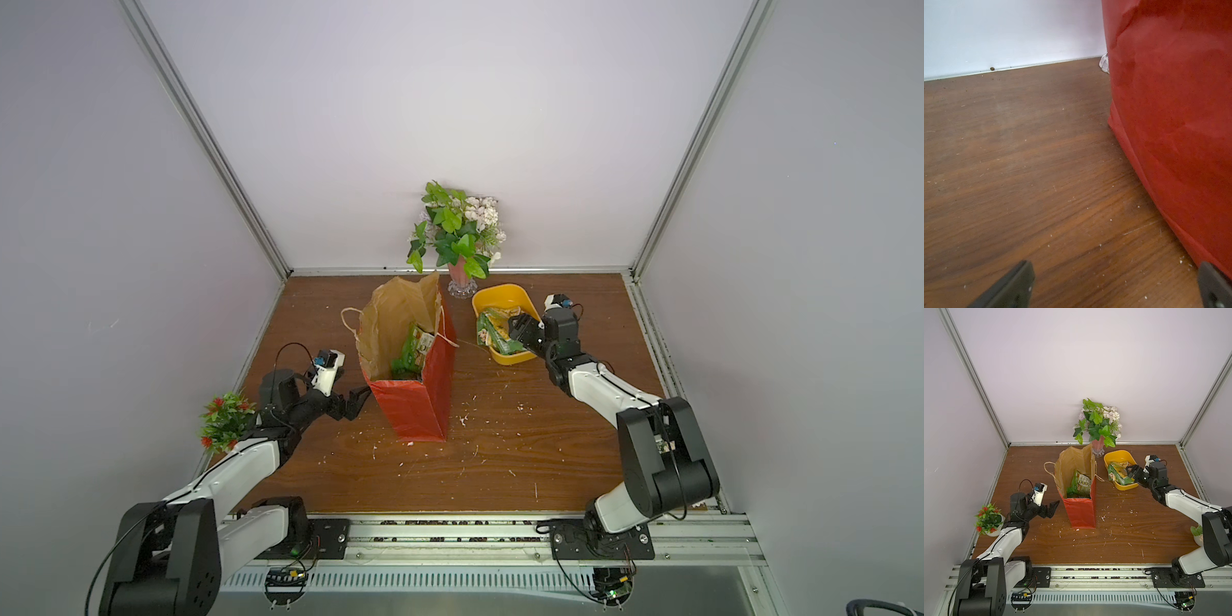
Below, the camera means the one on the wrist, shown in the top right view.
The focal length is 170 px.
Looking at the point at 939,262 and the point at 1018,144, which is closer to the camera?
the point at 939,262

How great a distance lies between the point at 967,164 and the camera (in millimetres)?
255

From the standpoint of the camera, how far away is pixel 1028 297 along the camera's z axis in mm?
94

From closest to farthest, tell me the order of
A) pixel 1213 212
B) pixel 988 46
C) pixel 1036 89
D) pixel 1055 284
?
pixel 1213 212
pixel 1055 284
pixel 1036 89
pixel 988 46

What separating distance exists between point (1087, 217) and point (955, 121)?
0.253 m

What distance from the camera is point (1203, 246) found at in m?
0.121

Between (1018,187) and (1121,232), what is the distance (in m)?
0.133

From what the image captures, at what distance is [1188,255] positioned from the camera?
156mm

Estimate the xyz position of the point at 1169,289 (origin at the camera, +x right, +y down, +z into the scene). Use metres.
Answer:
(0.085, 0.118, 0.142)

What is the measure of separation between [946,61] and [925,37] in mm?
38

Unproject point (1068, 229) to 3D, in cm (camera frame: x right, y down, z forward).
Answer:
(-0.9, 7.5, 18.8)

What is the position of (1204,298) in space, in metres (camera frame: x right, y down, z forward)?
(0.057, 0.062, 0.065)

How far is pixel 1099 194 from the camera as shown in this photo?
20.9 centimetres

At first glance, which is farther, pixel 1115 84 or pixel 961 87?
pixel 961 87

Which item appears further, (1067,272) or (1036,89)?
(1036,89)

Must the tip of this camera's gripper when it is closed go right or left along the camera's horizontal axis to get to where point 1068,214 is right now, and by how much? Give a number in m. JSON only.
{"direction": "left", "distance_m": 0.029}

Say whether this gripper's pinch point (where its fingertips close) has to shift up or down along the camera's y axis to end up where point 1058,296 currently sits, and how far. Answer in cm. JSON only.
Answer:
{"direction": "down", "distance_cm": 6.2}

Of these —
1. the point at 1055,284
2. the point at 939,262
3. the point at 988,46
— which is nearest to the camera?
the point at 1055,284

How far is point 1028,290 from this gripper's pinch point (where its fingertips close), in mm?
46

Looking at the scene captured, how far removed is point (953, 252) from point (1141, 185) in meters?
0.206

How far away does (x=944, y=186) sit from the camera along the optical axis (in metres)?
0.236

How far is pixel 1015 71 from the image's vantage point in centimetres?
40.3

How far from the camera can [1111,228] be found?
0.597ft

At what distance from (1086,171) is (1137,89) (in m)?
0.121

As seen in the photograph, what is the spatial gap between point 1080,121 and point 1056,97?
3.06 inches

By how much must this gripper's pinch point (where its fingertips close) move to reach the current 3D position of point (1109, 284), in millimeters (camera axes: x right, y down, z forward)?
(10, 58, 61)

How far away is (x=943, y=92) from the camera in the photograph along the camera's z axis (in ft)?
1.192
